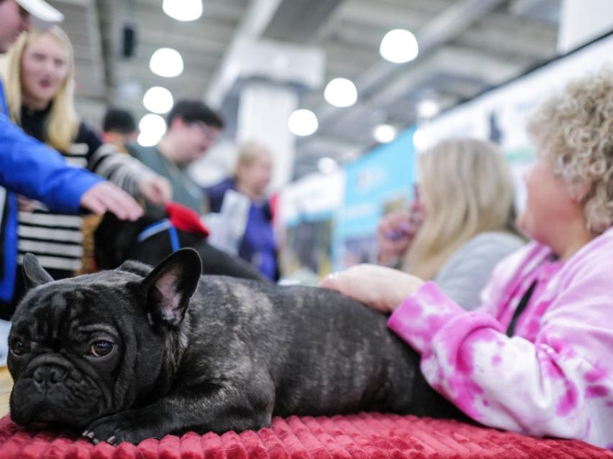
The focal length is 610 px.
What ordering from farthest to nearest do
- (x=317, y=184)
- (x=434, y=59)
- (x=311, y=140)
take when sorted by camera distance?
(x=311, y=140), (x=434, y=59), (x=317, y=184)

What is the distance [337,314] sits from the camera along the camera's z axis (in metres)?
1.43

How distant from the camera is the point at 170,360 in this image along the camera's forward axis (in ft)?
3.67

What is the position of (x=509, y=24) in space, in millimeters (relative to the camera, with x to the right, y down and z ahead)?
(2967, -3014, 8860)

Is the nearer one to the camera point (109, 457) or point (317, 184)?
point (109, 457)

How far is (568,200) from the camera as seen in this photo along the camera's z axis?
152 centimetres

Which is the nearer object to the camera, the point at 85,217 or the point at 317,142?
the point at 85,217

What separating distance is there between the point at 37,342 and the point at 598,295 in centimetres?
109

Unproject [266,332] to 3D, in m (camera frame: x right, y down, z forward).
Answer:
(-0.08, 0.22, 1.28)

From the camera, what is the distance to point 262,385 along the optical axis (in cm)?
117

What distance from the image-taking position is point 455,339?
1335mm

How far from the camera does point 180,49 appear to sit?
11352 mm

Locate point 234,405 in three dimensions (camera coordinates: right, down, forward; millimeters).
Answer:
(-131, 320, 1106)

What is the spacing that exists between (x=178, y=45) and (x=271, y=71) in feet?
9.74

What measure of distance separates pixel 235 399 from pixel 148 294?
248mm

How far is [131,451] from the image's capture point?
893 millimetres

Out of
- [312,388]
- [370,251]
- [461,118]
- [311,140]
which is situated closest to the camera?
[312,388]

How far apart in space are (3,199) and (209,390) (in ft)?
2.88

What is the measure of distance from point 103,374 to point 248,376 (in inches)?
10.6

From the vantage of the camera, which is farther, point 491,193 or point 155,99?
point 155,99

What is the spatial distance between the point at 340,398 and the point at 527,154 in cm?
241

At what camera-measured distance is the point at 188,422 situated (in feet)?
3.42

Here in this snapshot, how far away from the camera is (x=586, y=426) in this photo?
1234mm
